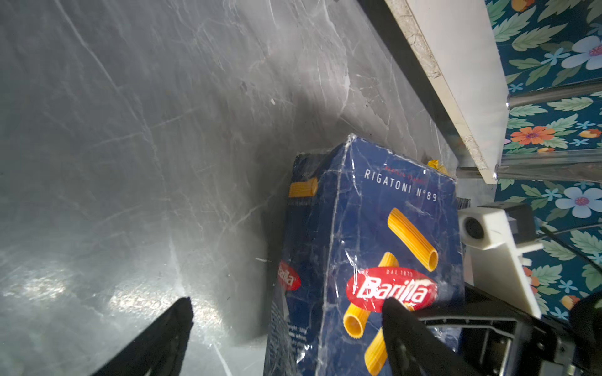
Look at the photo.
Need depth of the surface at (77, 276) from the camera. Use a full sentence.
From where the picture was taken, the surface at (77, 276) is about 13.2 centimeters away.

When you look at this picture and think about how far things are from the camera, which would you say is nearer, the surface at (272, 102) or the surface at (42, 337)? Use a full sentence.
The nearer to the camera, of the surface at (272, 102) and the surface at (42, 337), is the surface at (42, 337).

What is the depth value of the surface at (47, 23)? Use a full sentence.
The surface at (47, 23) is at a depth of 12.0 centimeters.

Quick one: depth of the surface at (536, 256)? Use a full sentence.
Seen from the camera, the surface at (536, 256) lies at a depth of 61.7 centimeters.

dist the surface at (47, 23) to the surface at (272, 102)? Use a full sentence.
The estimated distance from the surface at (272, 102) to the surface at (47, 23) is 14.8 centimeters.

